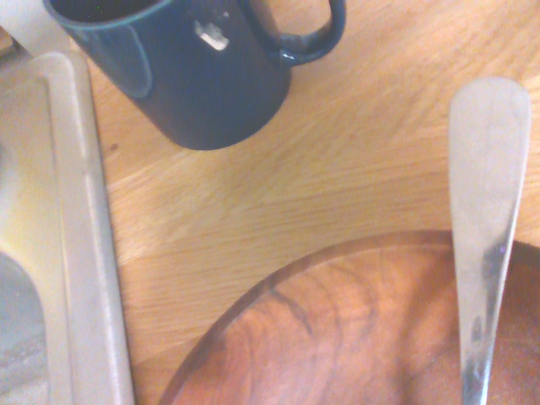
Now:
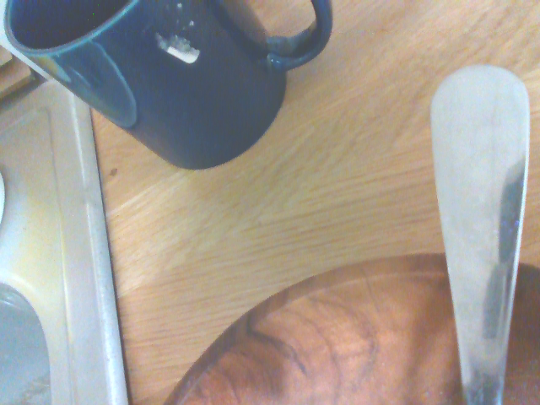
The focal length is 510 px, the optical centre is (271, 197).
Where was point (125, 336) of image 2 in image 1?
[125, 302]
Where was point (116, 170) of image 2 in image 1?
[116, 145]
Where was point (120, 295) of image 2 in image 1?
[120, 264]
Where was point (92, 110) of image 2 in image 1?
[95, 84]
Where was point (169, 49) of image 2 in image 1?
[203, 35]
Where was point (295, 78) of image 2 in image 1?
[299, 74]
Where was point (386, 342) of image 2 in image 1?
[385, 309]
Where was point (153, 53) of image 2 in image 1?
[186, 38]
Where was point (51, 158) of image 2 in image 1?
[48, 129]
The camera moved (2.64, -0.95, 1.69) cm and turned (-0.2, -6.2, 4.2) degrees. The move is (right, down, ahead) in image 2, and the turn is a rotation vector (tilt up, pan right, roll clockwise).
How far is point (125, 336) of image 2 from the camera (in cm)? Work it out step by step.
Match in image 1: (125, 302)
Lens distortion: small
With the camera's turn undone = (125, 302) rotated by (0.2, 6.2, -4.2) degrees = (191, 306)
Disparity in x = 191 − 125 = 66 px
Pixels from centre = 191 − 271 = -80 px
Depth = (focal length × move right − pixels from centre × move ahead) / disparity = (510 × 2.64 − (-80) × 1.69) / 66 = (1346.4 − (-135.2)) / 66 = 1481.6 / 66 = 22.4 cm
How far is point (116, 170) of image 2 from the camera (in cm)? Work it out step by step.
Match in image 1: (116, 145)
Lens distortion: small
With the camera's turn undone = (116, 145) rotated by (0.2, 6.2, -4.2) degrees = (171, 154)
Disparity in x = 171 − 116 = 55 px
Pixels from centre = 171 − 271 = -100 px
Depth = (focal length × move right − pixels from centre × move ahead) / disparity = (510 × 2.64 − (-100) × 1.69) / 55 = (1346.4 − (-169)) / 55 = 1515.4 / 55 = 27.6 cm
